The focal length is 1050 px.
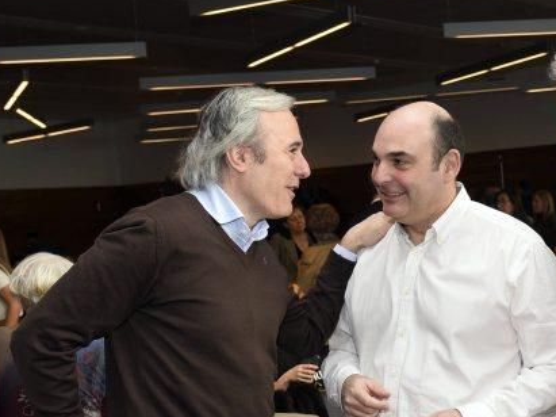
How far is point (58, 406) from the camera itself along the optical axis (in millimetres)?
1930

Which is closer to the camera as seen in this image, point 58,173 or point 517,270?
point 517,270

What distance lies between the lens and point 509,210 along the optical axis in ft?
31.4

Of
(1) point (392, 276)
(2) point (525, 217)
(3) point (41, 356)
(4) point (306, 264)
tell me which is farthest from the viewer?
(2) point (525, 217)

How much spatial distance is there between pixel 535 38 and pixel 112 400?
10.4 m

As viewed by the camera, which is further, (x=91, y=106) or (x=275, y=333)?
(x=91, y=106)

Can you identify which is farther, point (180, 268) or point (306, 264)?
point (306, 264)

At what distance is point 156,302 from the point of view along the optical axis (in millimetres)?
1968

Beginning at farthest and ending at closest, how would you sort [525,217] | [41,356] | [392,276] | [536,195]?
[536,195], [525,217], [392,276], [41,356]

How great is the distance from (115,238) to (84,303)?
134 millimetres

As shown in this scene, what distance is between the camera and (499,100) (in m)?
16.5

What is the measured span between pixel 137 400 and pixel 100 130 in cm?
1793

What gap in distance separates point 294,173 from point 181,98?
13.4 m

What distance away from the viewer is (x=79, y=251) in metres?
18.8

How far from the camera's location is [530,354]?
210cm

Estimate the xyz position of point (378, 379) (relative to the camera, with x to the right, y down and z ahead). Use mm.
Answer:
(214, 367, 2231)

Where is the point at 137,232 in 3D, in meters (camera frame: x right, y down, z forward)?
(-0.25, 0.04, 1.94)

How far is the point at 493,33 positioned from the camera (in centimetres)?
813

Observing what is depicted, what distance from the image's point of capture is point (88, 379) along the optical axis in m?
2.65

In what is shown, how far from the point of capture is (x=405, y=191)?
2.19m

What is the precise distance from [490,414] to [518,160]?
1484cm

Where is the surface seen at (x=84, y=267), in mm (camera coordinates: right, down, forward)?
(-343, 106, 1907)

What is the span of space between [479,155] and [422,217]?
14836mm
